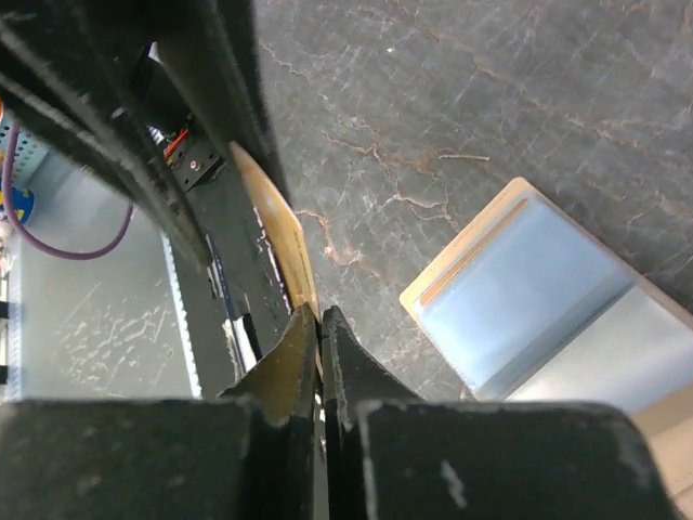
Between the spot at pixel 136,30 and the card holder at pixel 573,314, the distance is 22 cm.
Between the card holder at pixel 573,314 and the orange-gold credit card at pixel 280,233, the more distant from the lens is the card holder.
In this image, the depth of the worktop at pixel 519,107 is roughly 29 cm.
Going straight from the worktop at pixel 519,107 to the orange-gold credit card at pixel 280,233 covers 21 cm.
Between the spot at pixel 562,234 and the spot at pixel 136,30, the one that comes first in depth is the spot at pixel 136,30.
